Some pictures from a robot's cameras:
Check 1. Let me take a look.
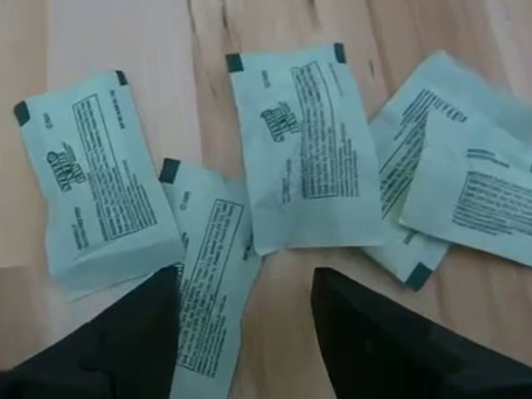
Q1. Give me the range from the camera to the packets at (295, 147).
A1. 0.118 meters

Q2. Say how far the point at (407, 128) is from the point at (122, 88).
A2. 0.078 meters

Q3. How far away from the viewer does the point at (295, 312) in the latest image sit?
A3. 0.108 meters

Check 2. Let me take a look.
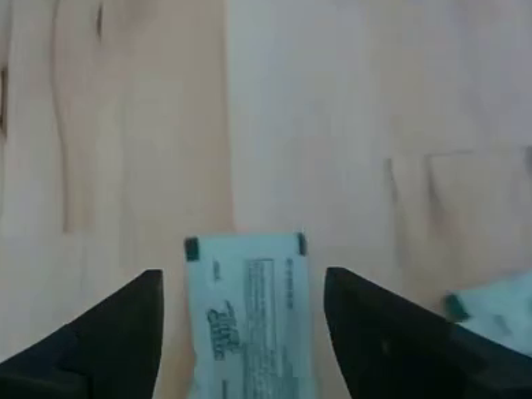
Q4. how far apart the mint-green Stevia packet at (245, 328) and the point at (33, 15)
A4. 0.132 meters

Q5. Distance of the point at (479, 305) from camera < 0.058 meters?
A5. No

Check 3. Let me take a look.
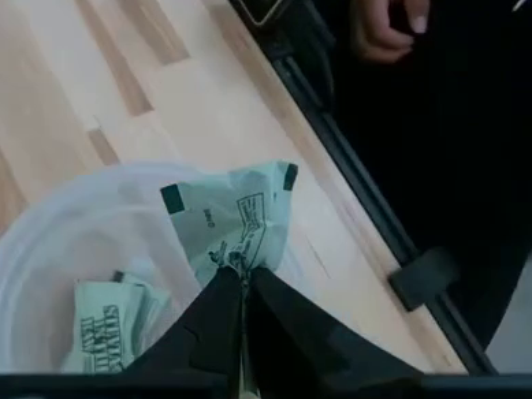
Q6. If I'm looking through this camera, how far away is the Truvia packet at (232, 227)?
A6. 0.110 meters

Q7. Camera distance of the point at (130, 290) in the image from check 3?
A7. 0.202 meters

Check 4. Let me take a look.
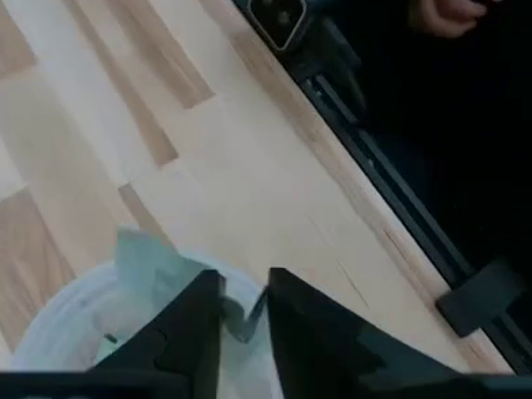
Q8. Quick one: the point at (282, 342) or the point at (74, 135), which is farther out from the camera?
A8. The point at (74, 135)

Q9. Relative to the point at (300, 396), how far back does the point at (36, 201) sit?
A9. 0.153 meters

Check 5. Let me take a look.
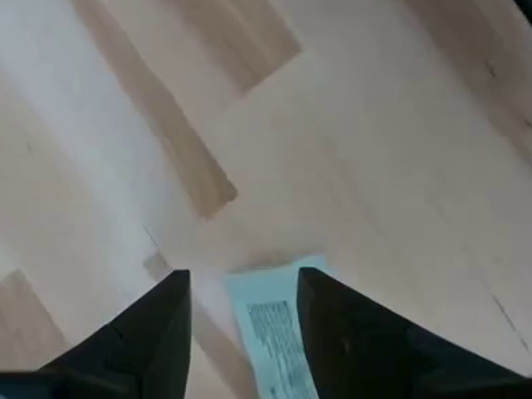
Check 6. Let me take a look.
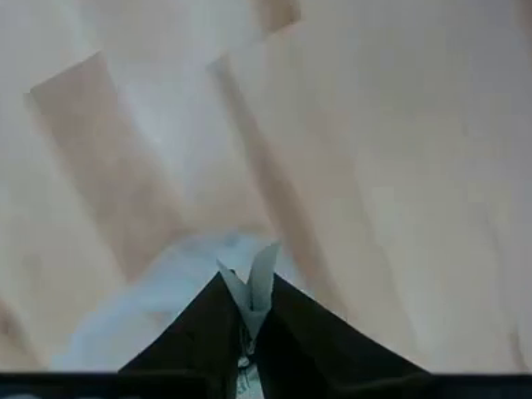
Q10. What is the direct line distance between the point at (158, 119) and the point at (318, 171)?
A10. 0.075 meters

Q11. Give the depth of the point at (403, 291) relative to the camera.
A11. 0.217 meters

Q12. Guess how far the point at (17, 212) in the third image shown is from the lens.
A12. 0.198 meters

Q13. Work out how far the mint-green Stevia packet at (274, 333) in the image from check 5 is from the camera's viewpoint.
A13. 0.148 meters

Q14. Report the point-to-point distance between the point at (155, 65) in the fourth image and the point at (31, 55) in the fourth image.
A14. 0.079 meters

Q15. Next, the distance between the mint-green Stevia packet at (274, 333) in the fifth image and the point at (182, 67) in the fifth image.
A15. 0.092 meters

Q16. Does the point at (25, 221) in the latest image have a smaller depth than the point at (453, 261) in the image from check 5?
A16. No

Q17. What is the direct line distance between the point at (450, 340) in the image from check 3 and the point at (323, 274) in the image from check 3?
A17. 0.096 meters

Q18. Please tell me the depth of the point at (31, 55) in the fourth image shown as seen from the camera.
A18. 0.266 meters

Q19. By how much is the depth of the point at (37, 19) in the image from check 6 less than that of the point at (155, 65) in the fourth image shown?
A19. 0.094 meters

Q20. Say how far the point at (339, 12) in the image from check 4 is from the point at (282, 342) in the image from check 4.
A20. 0.241 meters

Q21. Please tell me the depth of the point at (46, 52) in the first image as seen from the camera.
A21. 0.126 meters

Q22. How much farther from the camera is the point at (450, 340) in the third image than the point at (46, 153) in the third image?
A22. 0.073 meters

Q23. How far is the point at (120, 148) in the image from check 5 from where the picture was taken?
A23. 0.146 meters

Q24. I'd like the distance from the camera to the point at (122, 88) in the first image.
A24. 0.122 meters

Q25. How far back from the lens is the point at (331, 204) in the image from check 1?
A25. 0.114 meters

